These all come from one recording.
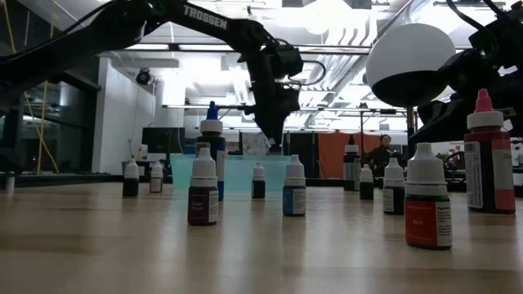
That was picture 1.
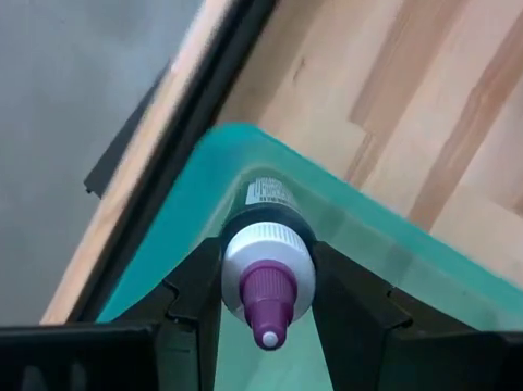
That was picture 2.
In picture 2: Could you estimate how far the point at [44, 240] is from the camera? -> About 114.5 cm.
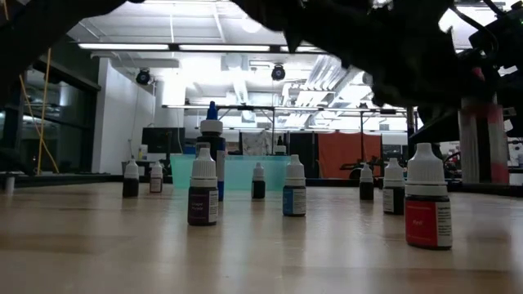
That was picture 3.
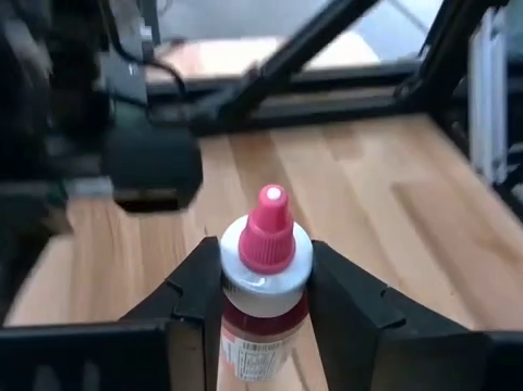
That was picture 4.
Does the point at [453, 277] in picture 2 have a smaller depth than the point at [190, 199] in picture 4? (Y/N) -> N.
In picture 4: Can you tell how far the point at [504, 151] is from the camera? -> About 33.5 cm.
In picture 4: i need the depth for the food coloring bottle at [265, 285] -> About 9.4 cm.
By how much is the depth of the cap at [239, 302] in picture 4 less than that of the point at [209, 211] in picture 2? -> 12.1 cm.
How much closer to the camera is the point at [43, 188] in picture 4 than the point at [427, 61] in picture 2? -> 7.0 cm.
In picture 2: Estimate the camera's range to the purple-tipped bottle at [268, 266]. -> About 9.1 cm.
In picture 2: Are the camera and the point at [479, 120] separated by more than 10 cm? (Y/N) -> Y.
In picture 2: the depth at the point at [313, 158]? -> About 21.4 cm.
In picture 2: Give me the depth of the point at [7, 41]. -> About 117.9 cm.
